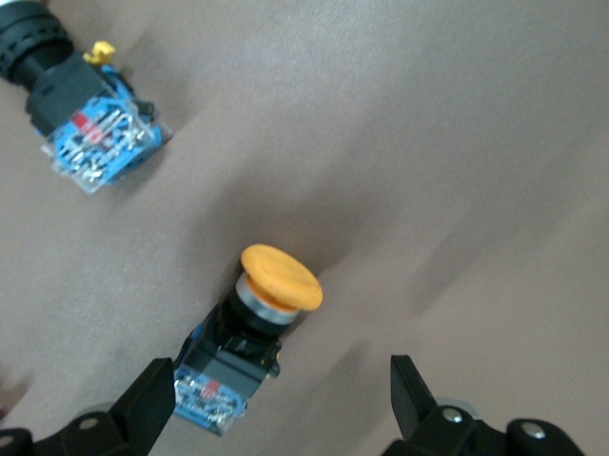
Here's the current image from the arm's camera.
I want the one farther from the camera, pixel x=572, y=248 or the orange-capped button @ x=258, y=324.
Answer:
pixel x=572, y=248
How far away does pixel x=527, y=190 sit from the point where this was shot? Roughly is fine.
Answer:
roughly 17cm
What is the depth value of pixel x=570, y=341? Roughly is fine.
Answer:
roughly 19cm
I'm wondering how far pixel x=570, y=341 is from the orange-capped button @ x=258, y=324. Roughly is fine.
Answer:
roughly 16cm
